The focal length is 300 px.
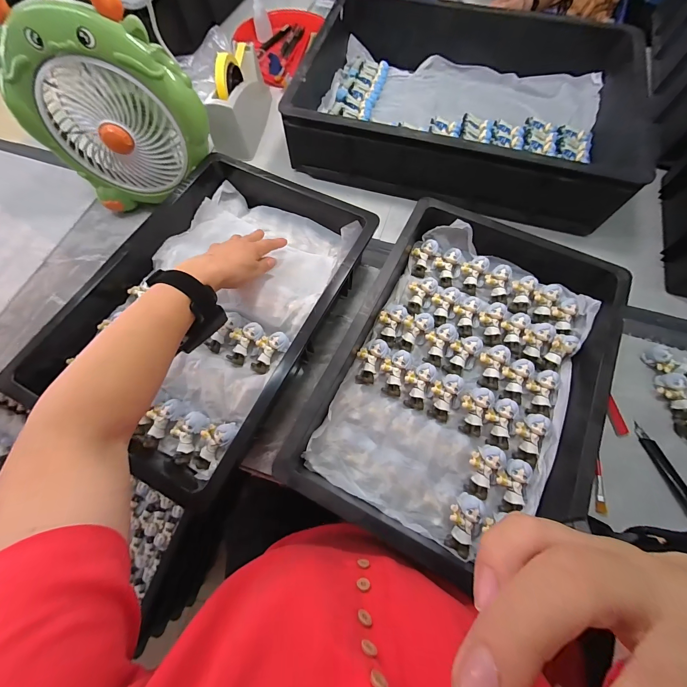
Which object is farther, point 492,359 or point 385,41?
point 385,41

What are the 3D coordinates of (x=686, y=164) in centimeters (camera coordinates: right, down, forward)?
(57.8, -30.1, 50.5)

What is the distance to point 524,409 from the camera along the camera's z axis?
1.329 ft

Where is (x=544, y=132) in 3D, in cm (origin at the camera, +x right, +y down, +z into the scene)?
(39.3, -41.3, 58.7)

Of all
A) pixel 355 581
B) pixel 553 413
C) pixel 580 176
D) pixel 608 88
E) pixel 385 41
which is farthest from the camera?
pixel 385 41

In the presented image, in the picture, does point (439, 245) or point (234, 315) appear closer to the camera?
point (234, 315)

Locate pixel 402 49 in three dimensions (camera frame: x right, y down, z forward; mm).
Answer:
(126, -626, 638)

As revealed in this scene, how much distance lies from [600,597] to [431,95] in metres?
0.841

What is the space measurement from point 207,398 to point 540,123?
78.3cm

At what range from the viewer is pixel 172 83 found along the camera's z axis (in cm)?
39.6

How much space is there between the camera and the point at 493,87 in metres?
0.650

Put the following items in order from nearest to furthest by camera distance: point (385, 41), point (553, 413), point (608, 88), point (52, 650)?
point (52, 650), point (553, 413), point (608, 88), point (385, 41)

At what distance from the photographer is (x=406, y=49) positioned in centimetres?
63.8

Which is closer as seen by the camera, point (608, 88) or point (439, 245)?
point (439, 245)

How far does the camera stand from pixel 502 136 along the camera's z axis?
58.5 cm

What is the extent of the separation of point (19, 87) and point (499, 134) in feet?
2.470

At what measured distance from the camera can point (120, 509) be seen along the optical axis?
0.228 meters

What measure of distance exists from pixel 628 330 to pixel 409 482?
1.407ft

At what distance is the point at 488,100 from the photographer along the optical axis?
64.4 cm

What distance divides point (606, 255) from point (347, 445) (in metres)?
0.539

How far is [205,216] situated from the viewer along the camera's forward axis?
49.7cm

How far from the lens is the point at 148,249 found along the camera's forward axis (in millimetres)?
452

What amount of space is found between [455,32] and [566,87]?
254mm
